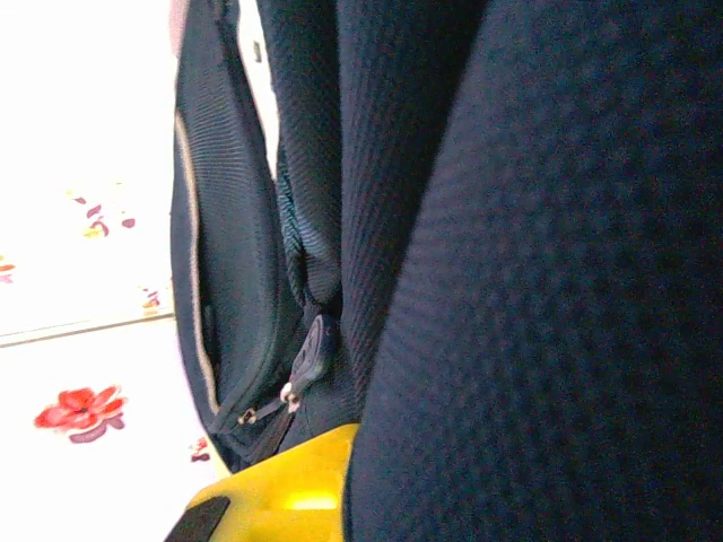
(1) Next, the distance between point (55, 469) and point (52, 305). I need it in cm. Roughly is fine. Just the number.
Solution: 23
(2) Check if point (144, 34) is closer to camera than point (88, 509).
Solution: yes
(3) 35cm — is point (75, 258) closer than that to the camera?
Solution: no
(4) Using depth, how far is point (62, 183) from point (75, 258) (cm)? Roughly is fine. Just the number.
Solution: 14
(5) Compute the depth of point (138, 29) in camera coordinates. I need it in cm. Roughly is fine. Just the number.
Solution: 32
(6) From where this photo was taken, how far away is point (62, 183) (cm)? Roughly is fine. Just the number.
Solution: 43
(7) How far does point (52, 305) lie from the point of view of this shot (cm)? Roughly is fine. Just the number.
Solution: 61
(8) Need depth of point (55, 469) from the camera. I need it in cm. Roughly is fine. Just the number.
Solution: 61
